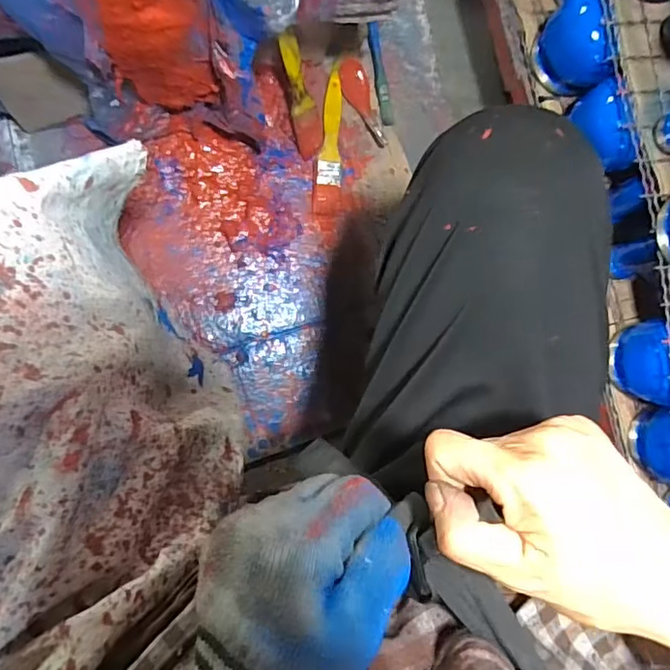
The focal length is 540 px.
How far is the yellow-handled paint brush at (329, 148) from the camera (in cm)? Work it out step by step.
Edges: (334, 63), (326, 214)
Physical size parallel to the image plane ≈ 19.4 cm
Apparent size = √((334 − 326)² + (214 − 63)²) = 151 px
Distance from the camera = focal length × physical size ÷ apparent size = 540 × 19.4 ÷ 151 = 69.4 cm
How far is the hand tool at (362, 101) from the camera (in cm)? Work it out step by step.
Edges: (353, 56), (380, 147)
Physical size parallel to the image plane ≈ 12.4 cm
Apparent size = √((380 − 353)² + (147 − 56)²) = 95 px
Distance from the camera = focal length × physical size ÷ apparent size = 540 × 12.4 ÷ 95 = 70.5 cm
